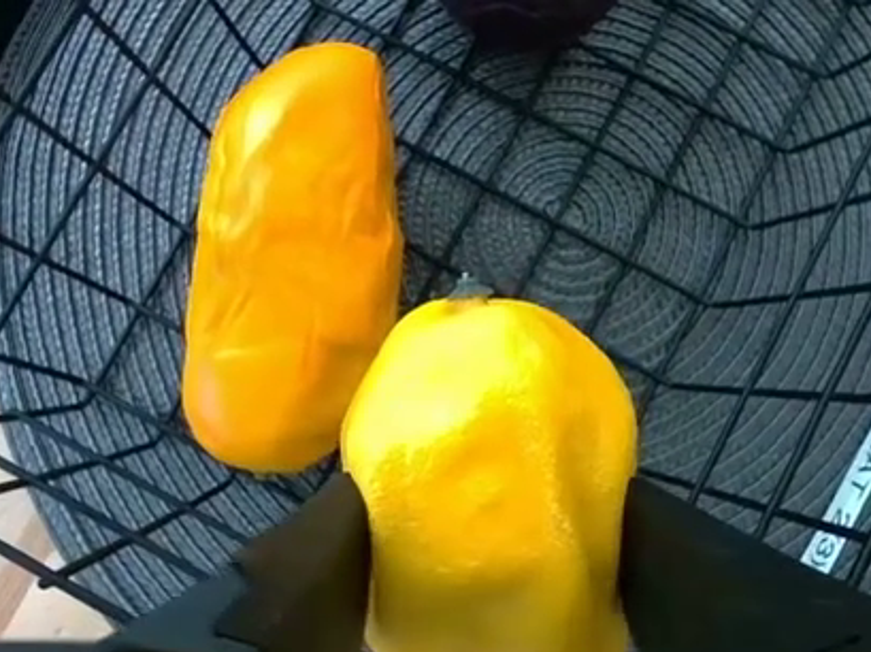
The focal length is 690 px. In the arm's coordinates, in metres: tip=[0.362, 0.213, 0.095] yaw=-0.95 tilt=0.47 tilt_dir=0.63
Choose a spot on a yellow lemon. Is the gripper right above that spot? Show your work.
Yellow lemon: pixel (490, 533)
Going straight down, the gripper lands at: (505, 510)
Gap right in the image: about -0.003 m
Gap up in the image: about -0.002 m
Image right, in the arm's axes = (cos(yaw), sin(yaw)) = (cos(-0.95), sin(-0.95)) = (0.582, -0.813)
Image up, in the arm's axes = (-sin(yaw), cos(yaw)) = (0.813, 0.582)
Move = gap right * image right + gap up * image up = -0.003 * (0.582, -0.813) + (-0.002) * (0.813, 0.582) = (-0.003, 0.001) m
Goal = tip + move = (0.362, 0.213) + (-0.003, 0.001) = (0.359, 0.214) m
Length of the move = sqrt((-0.003)^2 + 0.001^2) = 0.003 m
Lined up (within 0.02 m)? 0.003 < 0.02, so yes
